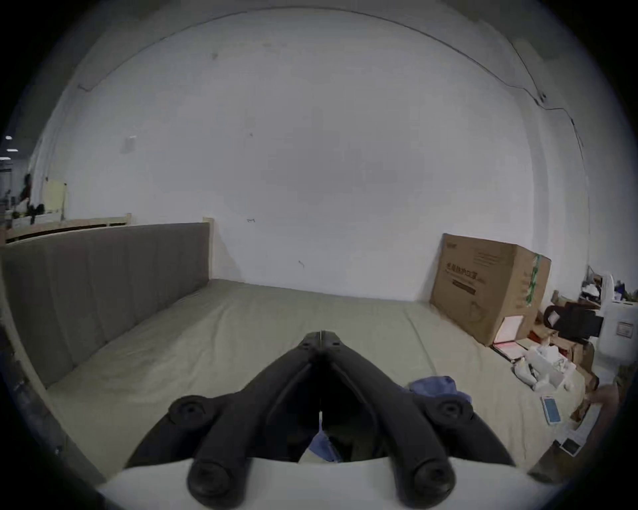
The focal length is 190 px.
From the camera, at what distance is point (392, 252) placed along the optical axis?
3.730 ft

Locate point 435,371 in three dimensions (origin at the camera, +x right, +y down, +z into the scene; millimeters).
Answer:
(389, 388, 480)

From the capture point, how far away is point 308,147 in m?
1.011

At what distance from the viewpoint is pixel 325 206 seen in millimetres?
1077

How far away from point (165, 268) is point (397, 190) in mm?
1309

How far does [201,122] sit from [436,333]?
74.87 inches

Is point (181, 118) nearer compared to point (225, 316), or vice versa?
point (225, 316)

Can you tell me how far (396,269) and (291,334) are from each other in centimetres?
81.2

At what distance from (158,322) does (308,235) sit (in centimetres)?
88.3

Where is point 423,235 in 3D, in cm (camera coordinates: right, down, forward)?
(68.8, -13.7, 112.5)

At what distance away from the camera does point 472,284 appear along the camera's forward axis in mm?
803

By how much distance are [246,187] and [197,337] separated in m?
0.864

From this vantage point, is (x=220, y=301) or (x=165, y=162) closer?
(x=220, y=301)

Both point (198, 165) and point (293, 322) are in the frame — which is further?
point (198, 165)

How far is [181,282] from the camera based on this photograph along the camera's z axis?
0.757 m

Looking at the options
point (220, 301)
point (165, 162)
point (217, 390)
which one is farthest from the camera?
point (165, 162)

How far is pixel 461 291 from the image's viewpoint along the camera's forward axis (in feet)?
2.913

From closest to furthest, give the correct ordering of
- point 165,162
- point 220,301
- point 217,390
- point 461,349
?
point 217,390 → point 461,349 → point 220,301 → point 165,162

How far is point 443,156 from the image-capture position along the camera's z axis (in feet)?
3.362

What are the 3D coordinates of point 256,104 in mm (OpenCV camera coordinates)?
(-413, -995, 933)

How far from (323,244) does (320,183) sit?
36.2 centimetres

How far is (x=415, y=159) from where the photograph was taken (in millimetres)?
1033

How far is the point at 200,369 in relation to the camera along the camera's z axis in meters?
0.386
